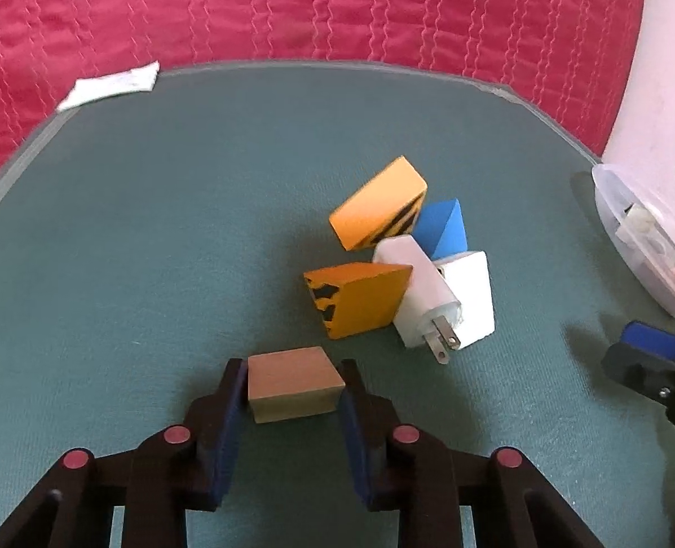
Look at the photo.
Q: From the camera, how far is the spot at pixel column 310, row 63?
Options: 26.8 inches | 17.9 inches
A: 17.9 inches
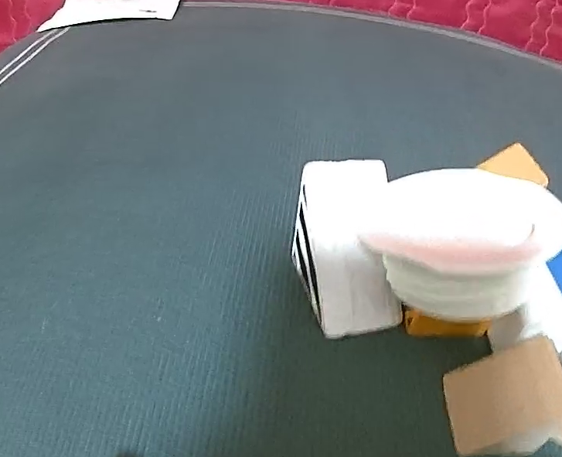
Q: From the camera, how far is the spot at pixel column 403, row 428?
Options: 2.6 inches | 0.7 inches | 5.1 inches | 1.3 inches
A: 5.1 inches
